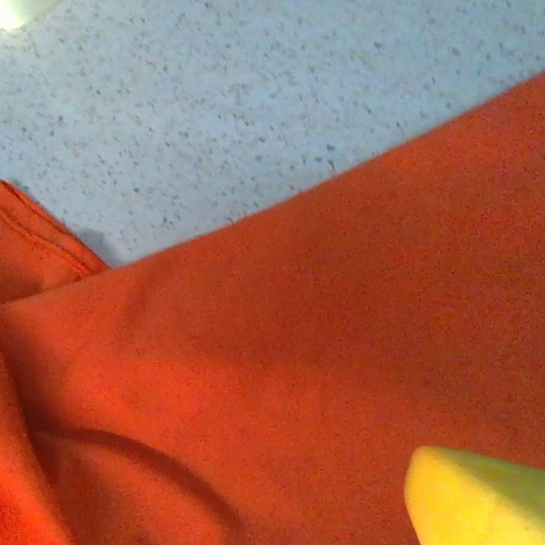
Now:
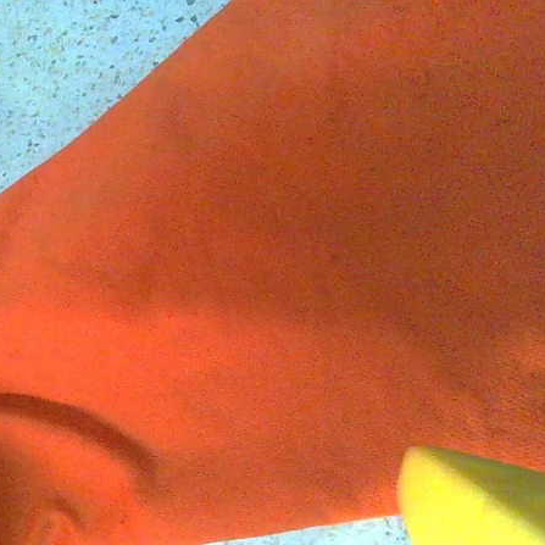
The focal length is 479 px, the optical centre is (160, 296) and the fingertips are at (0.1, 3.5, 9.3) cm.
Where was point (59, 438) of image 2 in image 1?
[156, 483]
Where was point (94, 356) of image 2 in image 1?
[203, 418]
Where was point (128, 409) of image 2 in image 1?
[224, 470]
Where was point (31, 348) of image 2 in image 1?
[147, 399]
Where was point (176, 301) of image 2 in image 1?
[287, 387]
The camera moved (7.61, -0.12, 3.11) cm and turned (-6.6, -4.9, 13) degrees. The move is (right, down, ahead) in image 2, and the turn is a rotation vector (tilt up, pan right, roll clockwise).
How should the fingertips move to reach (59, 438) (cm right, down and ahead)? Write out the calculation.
Same point in image 1: (156, 483)
Lens distortion: small
Without the rotation = (156, 483) rotated by (6.6, 4.9, -13) degrees = (231, 415)
Shift in x = 231 − 59 = 172 px
Pixels from centre = 231 − 160 = 71 px
Depth = (focal length × move right − pixels from centre × move ahead) / shift = (479 × 7.61 − 71 × 3.11) / 172 = (3645.19 − 220.81) / 172 = 3424.38 / 172 = 19.9 cm
Right of the camera = (x − centre x) × depth / focal length = (59 − 160) × 19.9 / 479 = -4.2 cm
Down from the camera = (y − centre y) × depth / focal length = (438 − 296) × 19.9 / 479 = 5.9 cm
Offset = (right, down, depth) − fingertips = (-4.2, 5.9, 19.9) − (0.1, 3.5, 9.3) = (-4.3, 2.4, 10.6) cm
Would closing now pinch that exact spot? no
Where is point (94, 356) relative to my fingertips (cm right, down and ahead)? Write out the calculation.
Same point in image 1: (203, 418)
Lens distortion: small
Without the rotation = (203, 418) rotated by (6.6, 4.9, -13) degrees = (263, 345)
Shift in x = 263 − 94 = 169 px
Pixels from centre = 263 − 160 = 103 px
Depth = (focal length × move right − pixels from centre × move ahead) / shift = (479 × 7.61 − 103 × 3.11) / 169 = (3645.19 − 320.33) / 169 = 3324.86 / 169 = 19.7 cm
Right of the camera = (x − centre x) × depth / focal length = (94 − 160) × 19.7 / 479 = -2.7 cm
Down from the camera = (y − centre y) × depth / focal length = (356 − 296) × 19.7 / 479 = 2.5 cm
Offset = (right, down, depth) − fingertips = (-2.7, 2.5, 19.7) − (0.1, 3.5, 9.3) = (-2.8, -1.0, 10.4) cm
Would closing now pinch that exact spot? no
